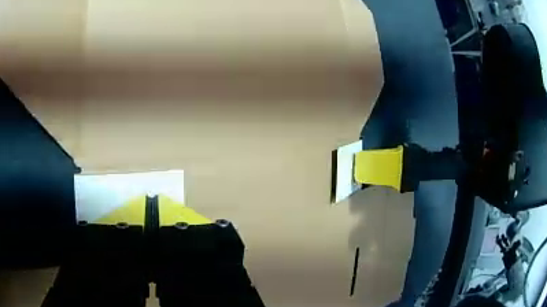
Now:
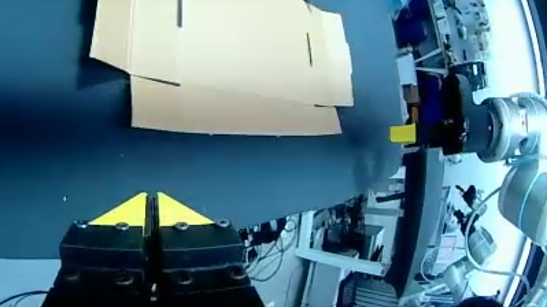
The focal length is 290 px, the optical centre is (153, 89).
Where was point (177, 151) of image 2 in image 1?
out of view
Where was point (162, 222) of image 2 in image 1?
on the gripper
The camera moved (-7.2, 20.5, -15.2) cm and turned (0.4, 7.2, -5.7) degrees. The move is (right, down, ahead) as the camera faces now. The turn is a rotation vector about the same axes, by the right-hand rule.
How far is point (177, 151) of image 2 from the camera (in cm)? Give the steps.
Same point in image 1: out of view, so can't triangulate
Depth: about 21.1 cm
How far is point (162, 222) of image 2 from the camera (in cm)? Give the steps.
Same point in image 1: it moves with the camera, so can't triangulate
Depth: about 8.4 cm
